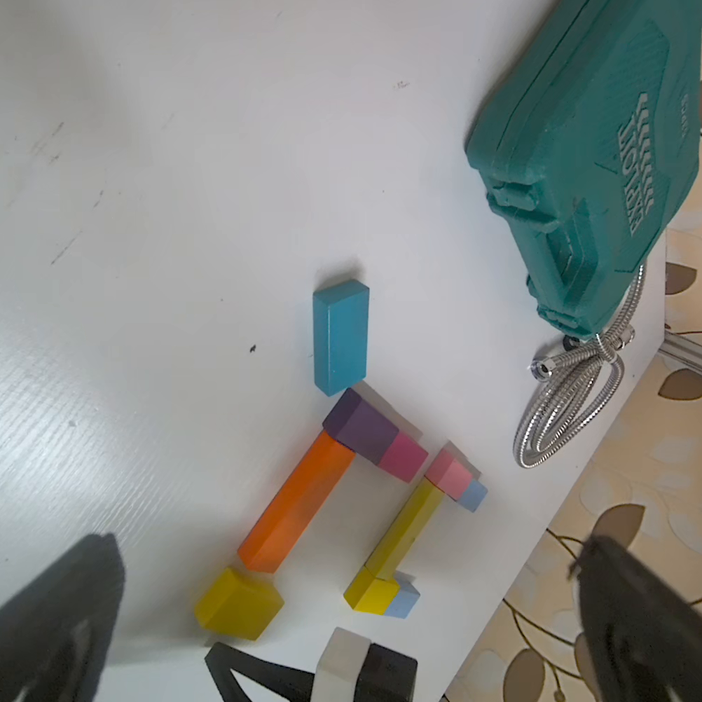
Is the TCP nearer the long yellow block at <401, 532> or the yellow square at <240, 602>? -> yellow square
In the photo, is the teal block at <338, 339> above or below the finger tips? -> above
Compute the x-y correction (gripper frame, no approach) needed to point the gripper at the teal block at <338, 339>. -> 6 mm to the left and 51 mm down
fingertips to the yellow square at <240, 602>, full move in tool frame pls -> 68 mm to the left, 205 mm down and 117 mm forward
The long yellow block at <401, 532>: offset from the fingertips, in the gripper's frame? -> 46 mm to the right, 268 mm down and 213 mm forward
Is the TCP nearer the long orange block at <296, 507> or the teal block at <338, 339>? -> teal block
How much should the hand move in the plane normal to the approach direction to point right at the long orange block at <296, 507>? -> 33 mm to the left and 157 mm down
